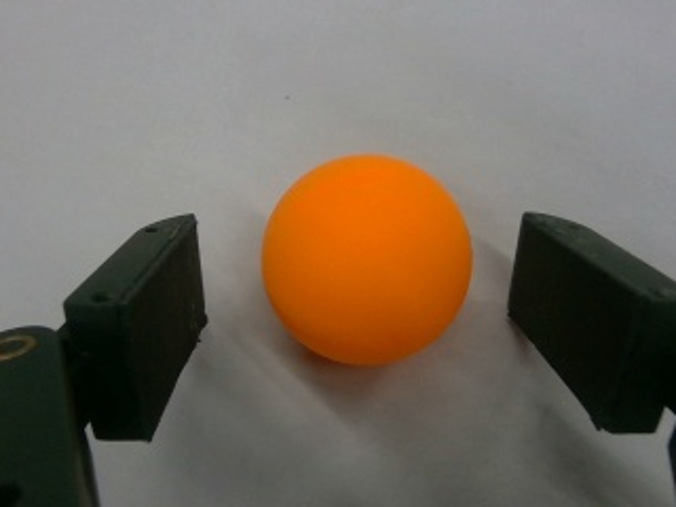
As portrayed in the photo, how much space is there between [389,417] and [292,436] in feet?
0.07

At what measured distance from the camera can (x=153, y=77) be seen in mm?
134

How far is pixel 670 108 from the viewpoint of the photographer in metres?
0.12

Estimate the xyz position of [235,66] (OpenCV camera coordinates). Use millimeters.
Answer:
(-30, -55, 134)

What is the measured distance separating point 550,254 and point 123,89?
0.405ft

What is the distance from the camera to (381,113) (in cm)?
12.5

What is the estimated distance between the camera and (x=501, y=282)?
0.11 m

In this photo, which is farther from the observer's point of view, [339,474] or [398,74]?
[398,74]

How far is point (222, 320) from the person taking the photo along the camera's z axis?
10.6cm

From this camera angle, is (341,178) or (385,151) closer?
(341,178)

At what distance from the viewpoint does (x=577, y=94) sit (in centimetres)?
12.3

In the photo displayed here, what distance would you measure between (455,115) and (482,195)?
0.97 inches

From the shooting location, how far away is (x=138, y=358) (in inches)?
2.55

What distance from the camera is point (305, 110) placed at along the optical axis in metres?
0.13

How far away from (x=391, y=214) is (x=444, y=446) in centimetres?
5.0

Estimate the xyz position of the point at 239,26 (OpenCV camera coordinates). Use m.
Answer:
(-0.030, -0.070, 0.139)

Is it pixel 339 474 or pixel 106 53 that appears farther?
pixel 106 53
